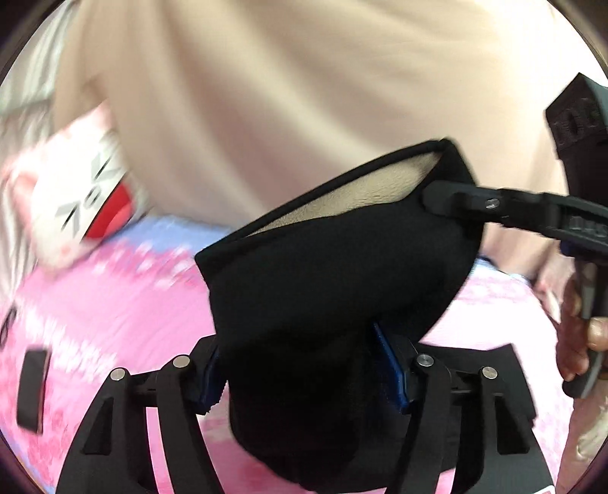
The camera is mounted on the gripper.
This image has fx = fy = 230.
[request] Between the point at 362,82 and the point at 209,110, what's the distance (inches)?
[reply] 10.7in
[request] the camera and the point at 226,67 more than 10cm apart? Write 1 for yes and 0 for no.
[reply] 1
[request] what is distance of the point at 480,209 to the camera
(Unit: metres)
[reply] 0.106m
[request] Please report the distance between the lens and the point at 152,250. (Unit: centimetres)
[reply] 49.5cm
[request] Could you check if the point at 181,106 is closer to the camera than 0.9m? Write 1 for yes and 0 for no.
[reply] 1
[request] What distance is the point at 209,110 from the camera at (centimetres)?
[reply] 35.0cm
